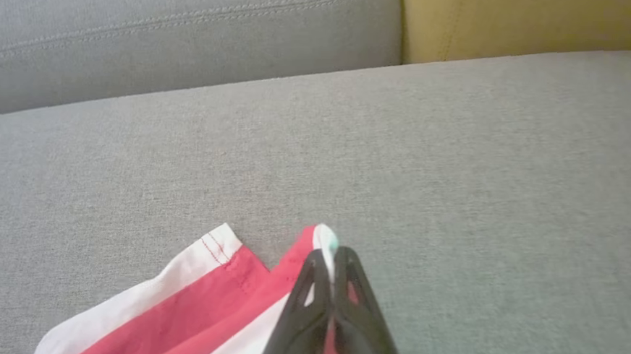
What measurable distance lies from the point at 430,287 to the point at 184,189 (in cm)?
16.6

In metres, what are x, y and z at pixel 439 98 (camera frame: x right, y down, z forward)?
(0.089, -0.055, 0.263)

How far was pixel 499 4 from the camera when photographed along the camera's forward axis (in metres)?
0.34

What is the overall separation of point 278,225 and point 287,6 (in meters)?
0.27

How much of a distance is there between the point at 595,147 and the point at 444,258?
13.1 cm

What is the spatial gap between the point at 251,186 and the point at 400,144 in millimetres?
102

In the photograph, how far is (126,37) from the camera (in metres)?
0.40

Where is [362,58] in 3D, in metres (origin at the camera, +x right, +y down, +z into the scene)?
(0.055, -0.134, 0.431)

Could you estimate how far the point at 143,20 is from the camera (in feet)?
1.29

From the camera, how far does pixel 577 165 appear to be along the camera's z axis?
221mm

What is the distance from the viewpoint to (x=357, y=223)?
0.694 feet

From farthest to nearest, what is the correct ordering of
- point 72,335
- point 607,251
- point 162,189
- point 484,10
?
point 484,10, point 162,189, point 607,251, point 72,335

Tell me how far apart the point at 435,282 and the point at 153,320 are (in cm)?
15.1

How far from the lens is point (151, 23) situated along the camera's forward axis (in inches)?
15.48

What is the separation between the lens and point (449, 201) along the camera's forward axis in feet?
0.70

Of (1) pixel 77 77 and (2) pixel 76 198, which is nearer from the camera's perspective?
(2) pixel 76 198

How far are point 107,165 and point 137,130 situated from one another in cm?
3.5

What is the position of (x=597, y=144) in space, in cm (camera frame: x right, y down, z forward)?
(18.4, -2.2, 23.0)

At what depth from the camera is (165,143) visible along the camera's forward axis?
0.866 ft

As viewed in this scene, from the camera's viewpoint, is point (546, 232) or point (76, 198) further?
point (76, 198)

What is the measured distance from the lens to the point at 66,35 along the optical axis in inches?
15.67

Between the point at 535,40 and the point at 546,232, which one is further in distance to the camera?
the point at 535,40

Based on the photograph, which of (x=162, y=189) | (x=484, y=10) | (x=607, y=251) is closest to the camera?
(x=607, y=251)
